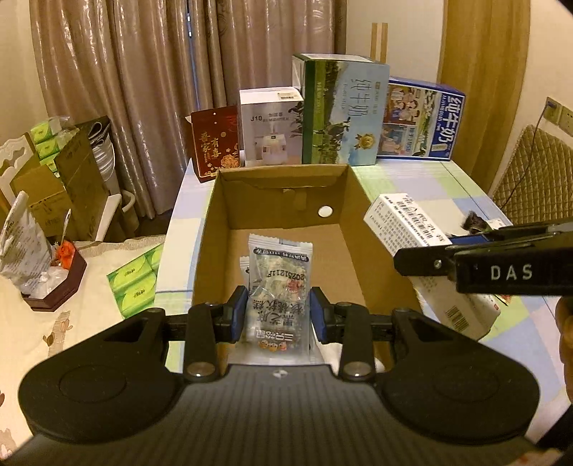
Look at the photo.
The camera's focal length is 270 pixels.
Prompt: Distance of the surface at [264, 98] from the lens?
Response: Roughly 52.7 cm from the viewpoint.

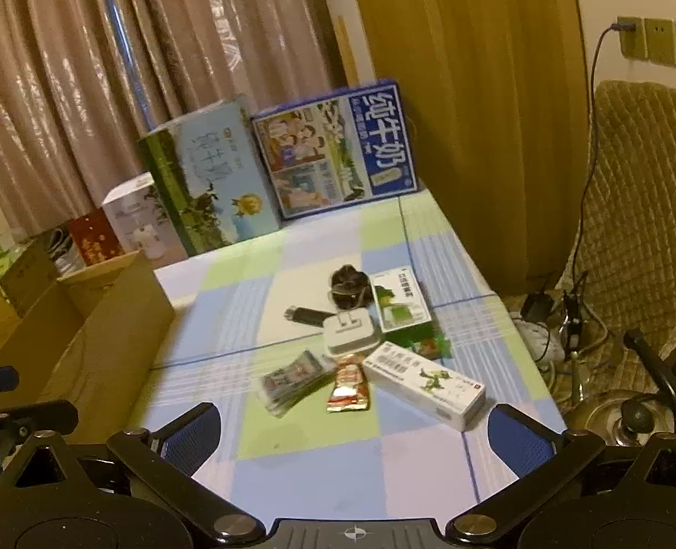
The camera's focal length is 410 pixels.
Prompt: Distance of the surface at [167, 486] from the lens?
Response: Roughly 6.3 cm from the viewpoint.

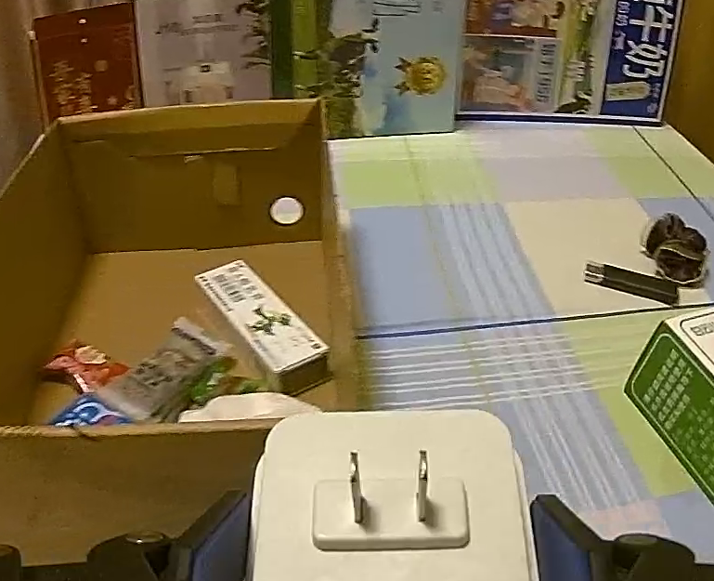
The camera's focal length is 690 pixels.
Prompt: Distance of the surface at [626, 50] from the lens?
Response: Roughly 76.0 cm from the viewpoint.

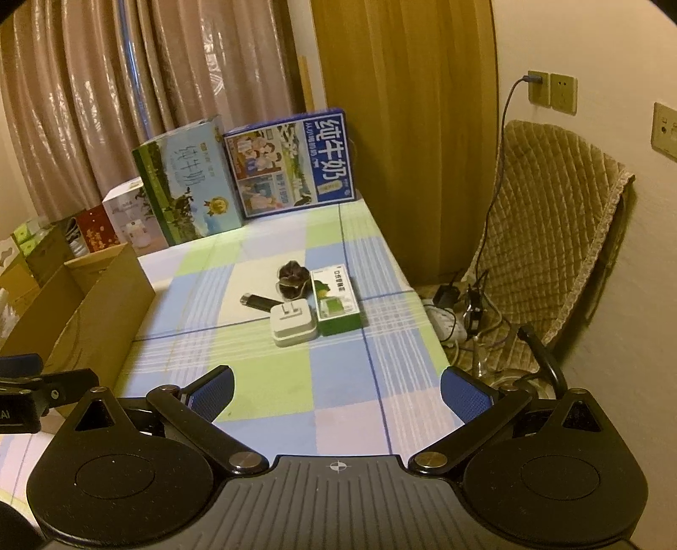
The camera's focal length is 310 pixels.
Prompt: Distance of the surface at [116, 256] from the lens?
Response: Roughly 45.0 cm from the viewpoint.

